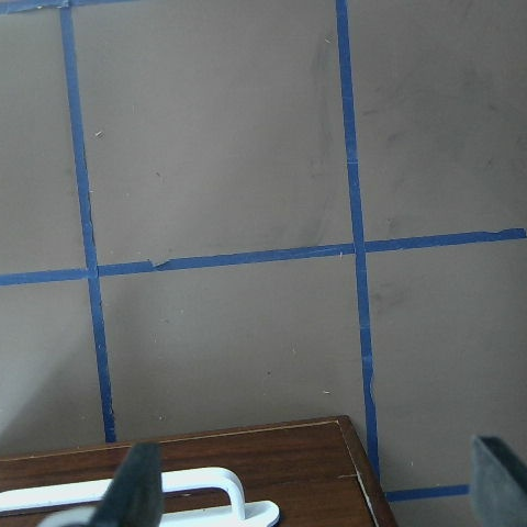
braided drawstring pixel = No braided drawstring in this image.
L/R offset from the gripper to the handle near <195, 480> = Left: 62 mm.
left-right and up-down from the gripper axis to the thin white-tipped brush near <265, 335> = No thin white-tipped brush visible.
